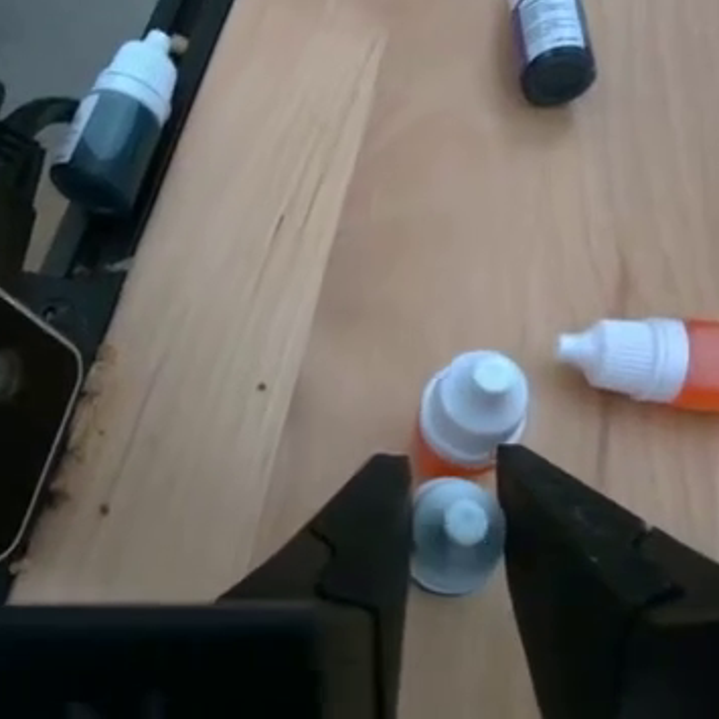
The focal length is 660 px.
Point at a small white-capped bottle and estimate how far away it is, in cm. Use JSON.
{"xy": [699, 365], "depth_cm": 13.2}
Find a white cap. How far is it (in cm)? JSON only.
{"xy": [478, 391], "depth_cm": 10.0}
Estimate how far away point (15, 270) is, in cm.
12.5
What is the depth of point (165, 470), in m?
0.136
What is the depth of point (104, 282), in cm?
15.0
